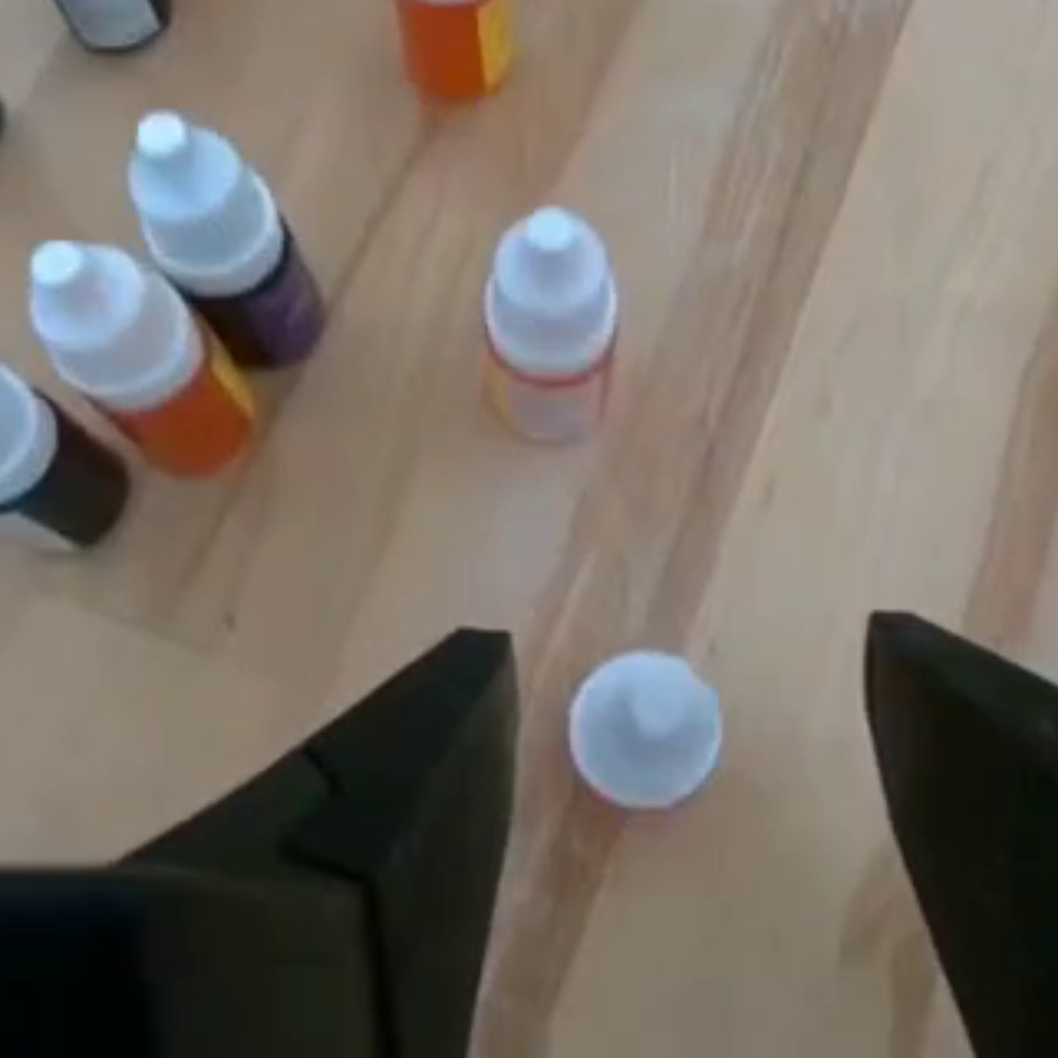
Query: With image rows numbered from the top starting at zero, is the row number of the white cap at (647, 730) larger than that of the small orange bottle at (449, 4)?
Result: yes
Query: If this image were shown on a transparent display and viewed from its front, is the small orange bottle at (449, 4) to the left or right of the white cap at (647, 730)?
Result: left
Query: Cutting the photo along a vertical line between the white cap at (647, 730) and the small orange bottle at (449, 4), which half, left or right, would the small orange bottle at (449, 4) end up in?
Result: left
